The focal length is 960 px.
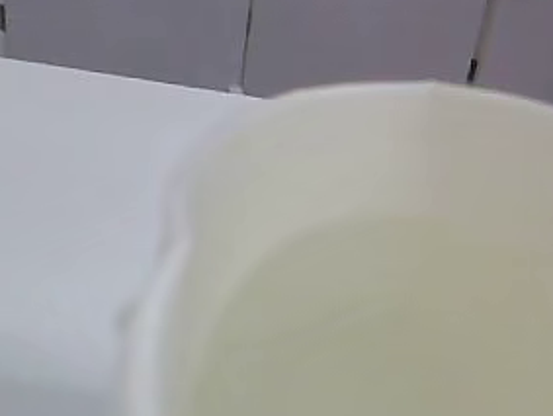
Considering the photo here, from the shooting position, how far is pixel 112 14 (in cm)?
157.9

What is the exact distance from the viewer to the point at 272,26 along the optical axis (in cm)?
162.3

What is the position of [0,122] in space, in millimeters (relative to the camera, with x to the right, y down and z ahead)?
(-121, -38, 446)

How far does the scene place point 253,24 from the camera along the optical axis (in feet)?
5.313

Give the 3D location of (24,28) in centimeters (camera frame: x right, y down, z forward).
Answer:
(-38.9, -28.0, 157.1)

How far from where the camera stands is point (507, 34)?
166.4cm

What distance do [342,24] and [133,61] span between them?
0.350 m

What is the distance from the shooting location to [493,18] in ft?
5.400

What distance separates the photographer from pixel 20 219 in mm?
383

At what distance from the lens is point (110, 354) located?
32.2 centimetres

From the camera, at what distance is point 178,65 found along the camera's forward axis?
64.56 inches

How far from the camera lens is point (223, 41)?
162.5 cm

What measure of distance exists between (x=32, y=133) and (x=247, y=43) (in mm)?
1220

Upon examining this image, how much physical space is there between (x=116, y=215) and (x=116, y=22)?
4.084 ft

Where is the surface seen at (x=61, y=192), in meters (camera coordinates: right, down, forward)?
(-0.086, -0.006, 0.402)
